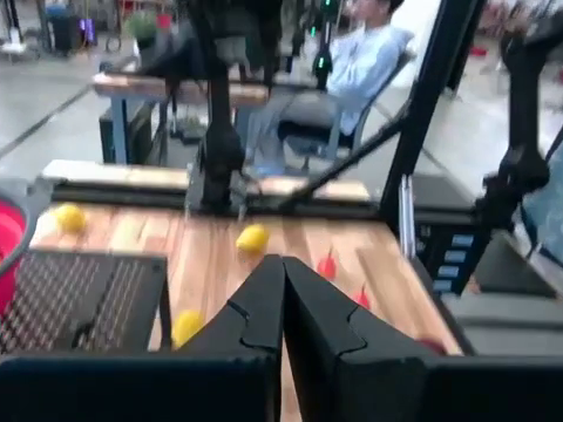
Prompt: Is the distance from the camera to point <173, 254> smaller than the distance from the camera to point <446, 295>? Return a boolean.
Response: True

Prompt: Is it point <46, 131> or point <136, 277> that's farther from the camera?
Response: Point <46, 131>

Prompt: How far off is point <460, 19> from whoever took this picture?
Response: 668 millimeters

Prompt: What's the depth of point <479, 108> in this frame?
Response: 4368 millimeters

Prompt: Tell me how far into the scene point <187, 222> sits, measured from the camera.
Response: 736 millimeters

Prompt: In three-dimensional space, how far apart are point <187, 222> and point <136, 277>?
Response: 349 millimeters

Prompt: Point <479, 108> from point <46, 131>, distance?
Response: 4373 millimeters

